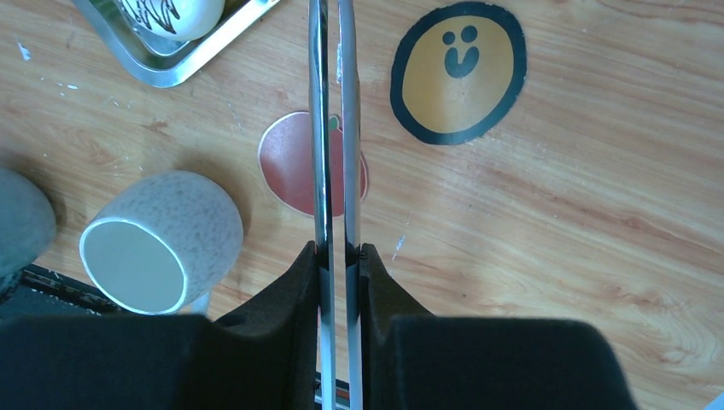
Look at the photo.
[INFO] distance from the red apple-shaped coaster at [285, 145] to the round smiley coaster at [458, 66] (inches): 5
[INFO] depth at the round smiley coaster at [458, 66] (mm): 233
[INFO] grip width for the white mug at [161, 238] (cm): 9
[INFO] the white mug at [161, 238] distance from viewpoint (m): 0.23
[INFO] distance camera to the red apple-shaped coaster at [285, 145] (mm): 278
